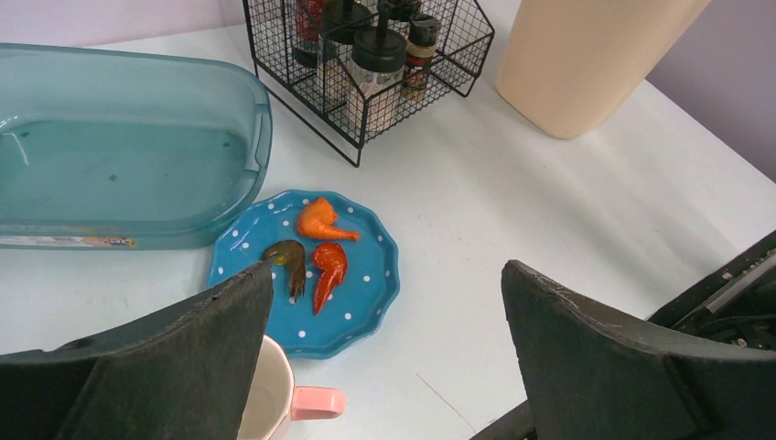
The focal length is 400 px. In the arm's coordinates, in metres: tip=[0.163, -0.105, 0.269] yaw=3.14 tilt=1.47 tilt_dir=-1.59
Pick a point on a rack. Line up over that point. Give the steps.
Rack: at (346, 109)
Spot straight below the gripper: (351, 399)
Offset right in the image ≈ -0.029 m
Offset up in the image ≈ 0.342 m
Image right, in the arm's axes = (cos(yaw), sin(yaw)) = (cos(3.14), sin(3.14)) = (-1.000, 0.002)
Image up, in the arm's axes = (-sin(yaw), cos(yaw)) = (-0.002, -1.000)
Move = offset right * image right + offset up * image up = -0.029 * (-1.000, 0.002) + 0.342 * (-0.002, -1.000) = (0.028, -0.342) m
New position = tip + move = (0.163, -0.105) + (0.028, -0.342) = (0.191, -0.447) m
Length of the move = sqrt(0.028^2 + (-0.342)^2) = 0.343 m
Already lined up (within 0.02 m)? 0.343 >= 0.02, so no
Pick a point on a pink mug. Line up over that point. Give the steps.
Pink mug: at (284, 402)
Spot straight below the gripper: (351, 399)
Offset right in the image ≈ -0.050 m
Offset up in the image ≈ -0.022 m
Image right, in the arm's axes = (cos(yaw), sin(yaw)) = (cos(3.14), sin(3.14)) = (-1.000, 0.002)
Image up, in the arm's axes = (-sin(yaw), cos(yaw)) = (-0.002, -1.000)
Move = offset right * image right + offset up * image up = -0.050 * (-1.000, 0.002) + (-0.022) * (-0.002, -1.000) = (0.050, 0.022) m
New position = tip + move = (0.163, -0.105) + (0.050, 0.022) = (0.213, -0.083) m
Length of the move = sqrt(0.050^2 + 0.022^2) = 0.055 m
Already lined up (within 0.02 m)? 0.055 >= 0.02, so no
